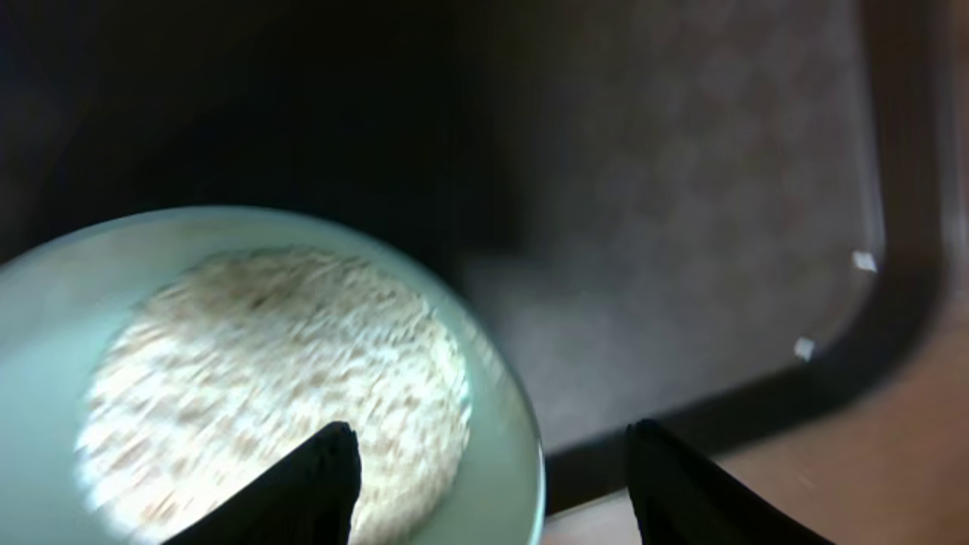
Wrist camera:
Relative to the gripper, how far over to the left or right is the black tray near (x=644, y=212)?
43 mm to the right

how far in front of the tool tip is the black tray near (x=644, y=212), along the approach
around 58 mm

